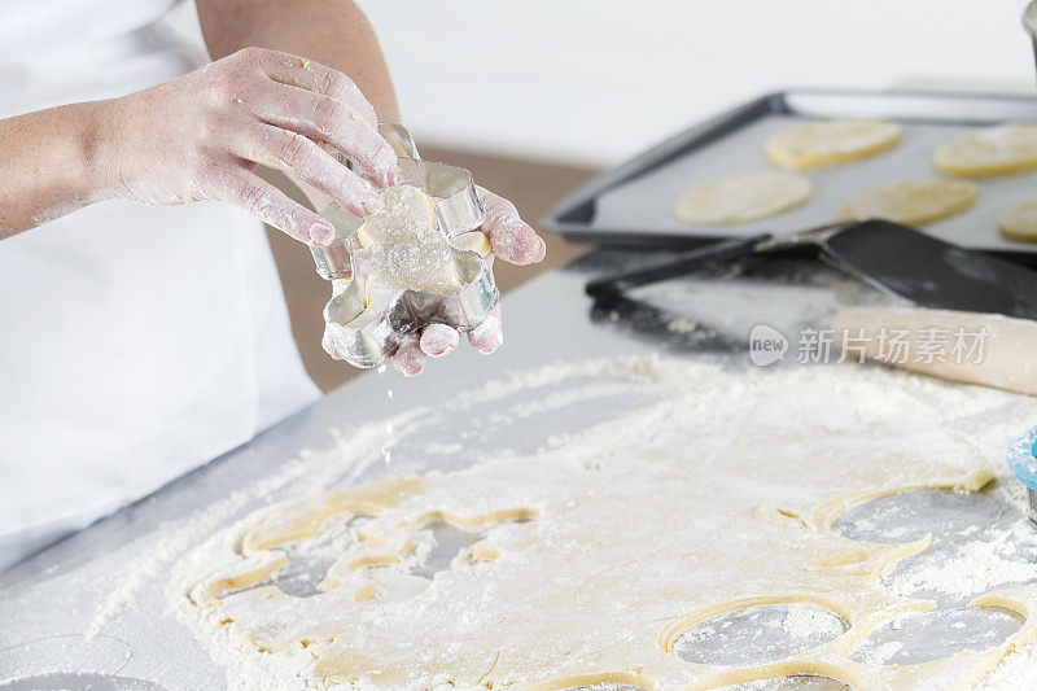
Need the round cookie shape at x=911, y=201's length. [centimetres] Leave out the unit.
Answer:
8.6
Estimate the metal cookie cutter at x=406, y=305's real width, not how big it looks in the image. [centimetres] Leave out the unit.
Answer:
8.7
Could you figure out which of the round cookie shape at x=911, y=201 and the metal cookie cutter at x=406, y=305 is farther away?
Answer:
round cookie shape
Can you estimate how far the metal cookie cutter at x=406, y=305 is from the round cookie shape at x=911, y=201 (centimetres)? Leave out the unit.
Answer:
43.9
